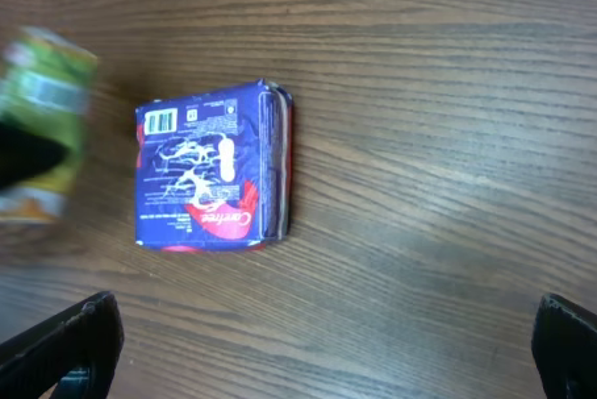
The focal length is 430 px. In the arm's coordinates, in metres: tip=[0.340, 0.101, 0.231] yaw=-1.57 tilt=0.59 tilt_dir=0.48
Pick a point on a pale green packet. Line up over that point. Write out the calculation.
Pale green packet: pixel (34, 96)
Where the gripper would land: (419, 232)
Offset right in the picture ≈ -0.246 m
Offset up in the picture ≈ 0.094 m
Picture right, in the arm's axes = (cos(yaw), sin(yaw)) = (cos(-1.57), sin(-1.57)) = (0.001, -1.000)
Picture up, in the arm's axes = (-sin(yaw), cos(yaw)) = (1.000, 0.001)
Move = offset right * picture right + offset up * picture up = -0.246 * (0.001, -1.000) + 0.094 * (1.000, 0.001) = (0.094, 0.246) m
Goal = tip + move = (0.340, 0.101) + (0.094, 0.246) = (0.434, 0.347) m
Length of the move = sqrt(0.094^2 + 0.246^2) = 0.263 m
Lined up before the move (within 0.02 m)? 0.263 >= 0.02, so no
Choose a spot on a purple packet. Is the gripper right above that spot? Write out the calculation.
Purple packet: pixel (213, 163)
Where the gripper would land: (419, 232)
Offset right in the picture ≈ -0.145 m
Offset up in the picture ≈ 0.051 m
Picture right, in the arm's axes = (cos(yaw), sin(yaw)) = (cos(-1.57), sin(-1.57)) = (0.001, -1.000)
Picture up, in the arm's axes = (-sin(yaw), cos(yaw)) = (1.000, 0.001)
Move = offset right * picture right + offset up * picture up = -0.145 * (0.001, -1.000) + 0.051 * (1.000, 0.001) = (0.051, 0.145) m
Goal = tip + move = (0.340, 0.101) + (0.051, 0.145) = (0.391, 0.246) m
Length of the move = sqrt(0.051^2 + 0.145^2) = 0.154 m
Lined up (within 0.02 m)? 0.154 >= 0.02, so no
